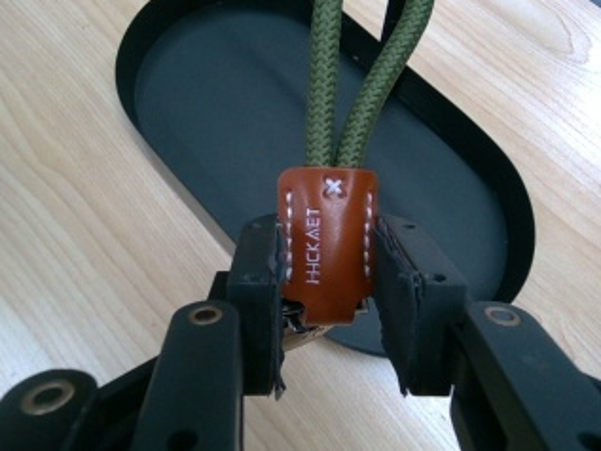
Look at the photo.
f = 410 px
Between the point at [374, 182] and the point at [421, 199], the more distant from the lens is the point at [421, 199].
Looking through the camera, the point at [383, 196] is about 10.5 in away.
Going straight from the point at [342, 150] to the point at [383, 196] covers 6.5 in.
Between the point at [152, 351] and the point at [163, 21], the one that lies farther from the camera is the point at [163, 21].
